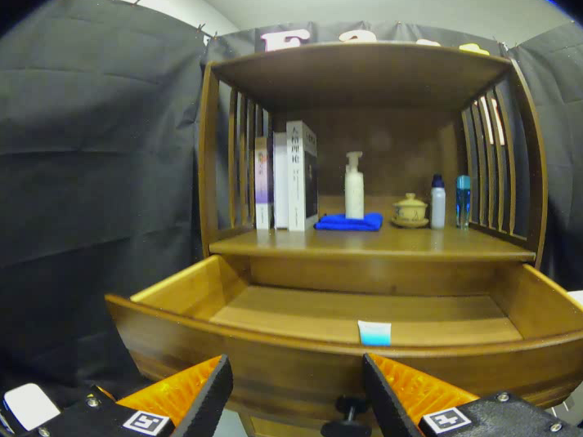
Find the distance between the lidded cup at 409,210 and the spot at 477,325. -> 0.326 m
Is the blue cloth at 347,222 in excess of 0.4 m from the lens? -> yes
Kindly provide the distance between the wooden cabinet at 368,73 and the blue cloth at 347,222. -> 0.365 m
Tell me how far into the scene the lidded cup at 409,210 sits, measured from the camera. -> 0.552 m
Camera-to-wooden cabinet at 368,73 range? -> 0.434 m
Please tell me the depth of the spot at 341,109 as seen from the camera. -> 0.675 m
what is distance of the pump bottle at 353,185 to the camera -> 0.593 m
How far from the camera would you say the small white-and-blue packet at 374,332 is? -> 0.317 m
